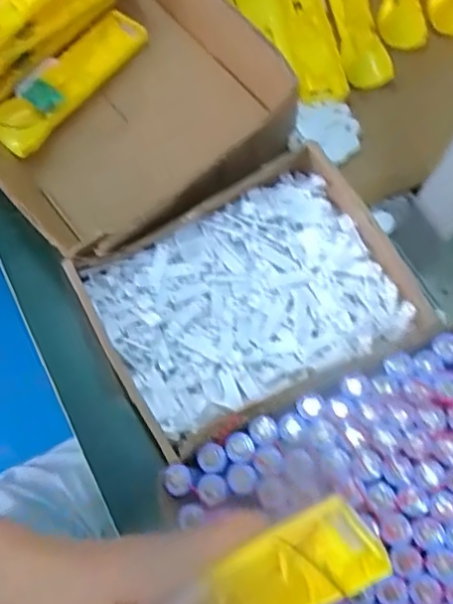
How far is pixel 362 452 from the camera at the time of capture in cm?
37.3

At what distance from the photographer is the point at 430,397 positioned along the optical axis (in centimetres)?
38.3

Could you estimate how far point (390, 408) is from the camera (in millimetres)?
381

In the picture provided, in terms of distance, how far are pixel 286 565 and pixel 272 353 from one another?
0.192 meters

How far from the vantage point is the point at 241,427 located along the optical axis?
37.6cm

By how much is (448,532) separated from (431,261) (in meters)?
0.218

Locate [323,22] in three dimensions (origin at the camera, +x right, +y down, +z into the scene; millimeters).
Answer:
(87, -255, 543)

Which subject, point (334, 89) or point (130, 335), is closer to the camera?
point (130, 335)

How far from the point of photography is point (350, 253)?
440 millimetres

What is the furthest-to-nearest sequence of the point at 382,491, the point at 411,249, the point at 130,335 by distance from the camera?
the point at 411,249
the point at 130,335
the point at 382,491

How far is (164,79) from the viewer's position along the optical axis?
59.5 centimetres

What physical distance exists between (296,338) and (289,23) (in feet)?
1.028

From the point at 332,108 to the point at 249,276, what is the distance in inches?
7.68

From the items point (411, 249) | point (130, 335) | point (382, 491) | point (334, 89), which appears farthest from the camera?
point (334, 89)

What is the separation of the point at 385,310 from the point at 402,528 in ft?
0.486

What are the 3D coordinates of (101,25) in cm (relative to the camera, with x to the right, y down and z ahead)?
(-12.2, -26.7, 56.0)

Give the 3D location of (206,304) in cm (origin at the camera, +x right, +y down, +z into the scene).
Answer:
(-1.6, 0.2, 44.1)

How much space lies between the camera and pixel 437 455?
0.371 meters

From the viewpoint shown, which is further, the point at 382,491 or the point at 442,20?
the point at 442,20

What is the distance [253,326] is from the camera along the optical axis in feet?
1.457

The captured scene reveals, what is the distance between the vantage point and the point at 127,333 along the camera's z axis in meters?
0.414

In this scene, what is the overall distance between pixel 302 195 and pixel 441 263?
0.429 ft

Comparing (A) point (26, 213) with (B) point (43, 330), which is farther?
(B) point (43, 330)
